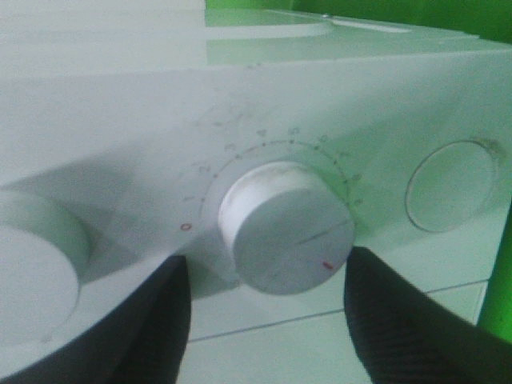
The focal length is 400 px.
Edge to edge, the round recessed button spans 3.3 cm.
The distance from the camera to the round recessed button is 13.6 cm.
